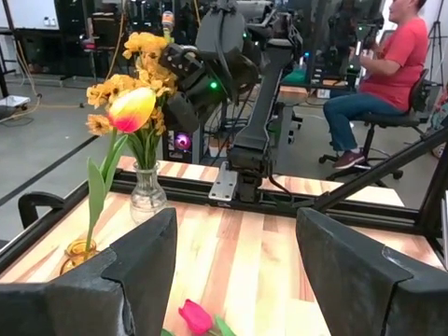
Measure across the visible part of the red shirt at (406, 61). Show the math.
Actual span ≈ 29.9 cm
Edges: (381, 50), (422, 69)
Span in pixels = √((422 - 381)² + (69 - 50)²) = 45 px
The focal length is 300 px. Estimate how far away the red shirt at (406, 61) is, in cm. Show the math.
Depth = focal length · actual span / span in pixels = 300 · 29.9 / 45 = 199.3 cm
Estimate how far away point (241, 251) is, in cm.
54.8
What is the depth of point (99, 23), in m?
4.118
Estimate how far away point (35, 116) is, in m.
3.856
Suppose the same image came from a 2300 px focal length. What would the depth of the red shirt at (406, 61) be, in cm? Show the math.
Depth = focal length · actual span / span in pixels = 2300 · 29.9 / 45 = 1528.2 cm
